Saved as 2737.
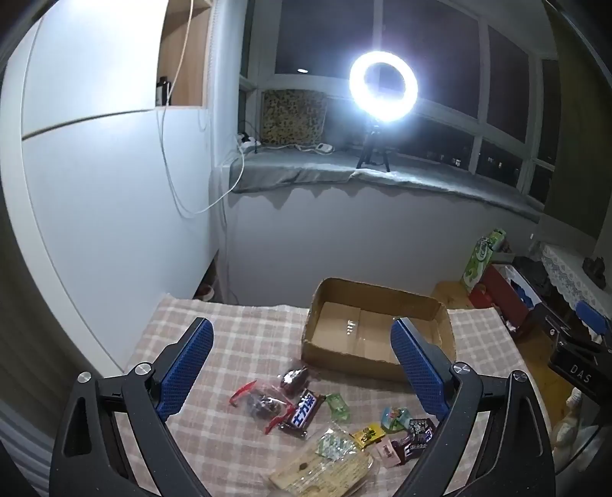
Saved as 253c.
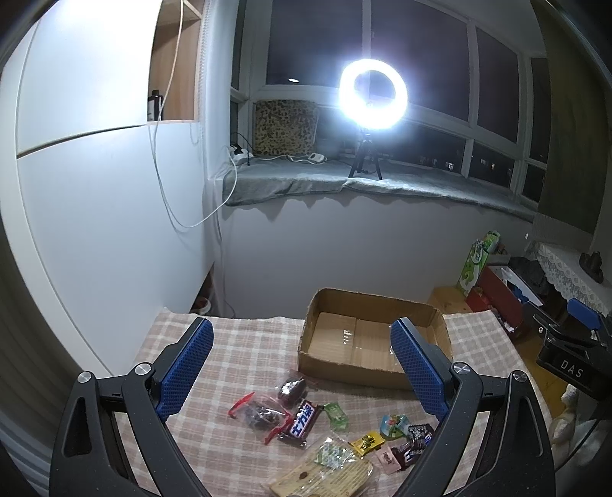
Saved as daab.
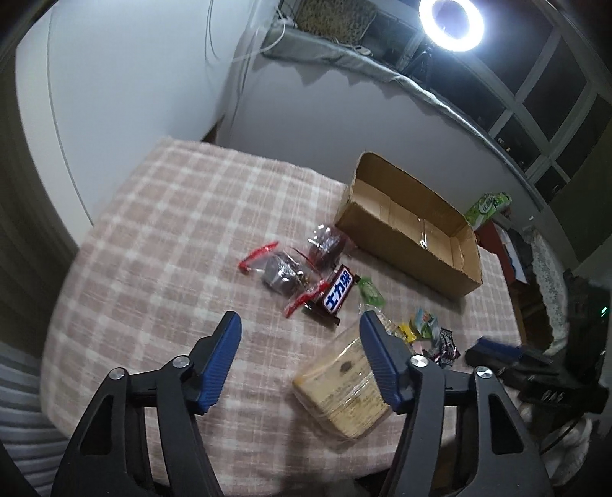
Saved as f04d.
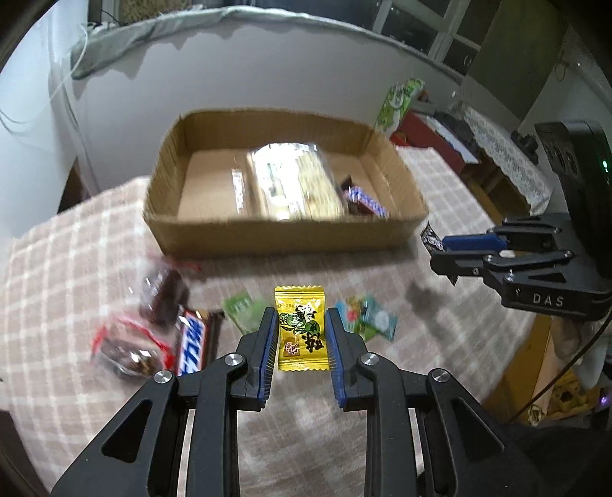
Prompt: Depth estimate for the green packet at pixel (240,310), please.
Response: around 18.3 centimeters

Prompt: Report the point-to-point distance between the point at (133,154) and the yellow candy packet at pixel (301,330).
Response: around 73.0 centimeters

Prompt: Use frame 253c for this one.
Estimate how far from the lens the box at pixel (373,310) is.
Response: around 45.0 centimeters

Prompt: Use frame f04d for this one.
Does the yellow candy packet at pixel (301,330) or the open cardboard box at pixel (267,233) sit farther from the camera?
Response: the open cardboard box

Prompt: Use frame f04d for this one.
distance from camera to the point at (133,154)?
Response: around 52.5 centimeters

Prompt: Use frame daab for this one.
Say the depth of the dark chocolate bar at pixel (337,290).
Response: around 24.8 centimeters

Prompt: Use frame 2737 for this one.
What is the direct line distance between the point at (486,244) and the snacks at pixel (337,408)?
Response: around 93.5 centimeters

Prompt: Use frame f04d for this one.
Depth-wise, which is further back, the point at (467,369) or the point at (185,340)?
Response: the point at (467,369)

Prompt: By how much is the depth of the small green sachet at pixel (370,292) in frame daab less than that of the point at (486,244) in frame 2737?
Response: 50.8 centimeters

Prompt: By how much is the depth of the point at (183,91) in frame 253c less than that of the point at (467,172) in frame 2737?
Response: 78.2 centimeters

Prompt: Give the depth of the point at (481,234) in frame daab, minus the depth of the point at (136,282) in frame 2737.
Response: 45.1 centimeters

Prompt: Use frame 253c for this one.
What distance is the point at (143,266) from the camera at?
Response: around 39.3 centimeters

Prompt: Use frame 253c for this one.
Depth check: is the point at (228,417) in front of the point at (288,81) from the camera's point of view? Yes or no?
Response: yes

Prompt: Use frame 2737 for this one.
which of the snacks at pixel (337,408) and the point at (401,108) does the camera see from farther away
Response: the point at (401,108)

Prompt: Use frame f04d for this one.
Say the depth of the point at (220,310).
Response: around 18.1 centimeters

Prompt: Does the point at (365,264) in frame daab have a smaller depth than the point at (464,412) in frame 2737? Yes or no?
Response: no

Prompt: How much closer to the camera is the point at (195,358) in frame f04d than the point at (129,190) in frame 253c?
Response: 18.6 centimeters

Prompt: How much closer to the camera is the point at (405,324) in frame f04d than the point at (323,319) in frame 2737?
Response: 23.1 centimeters

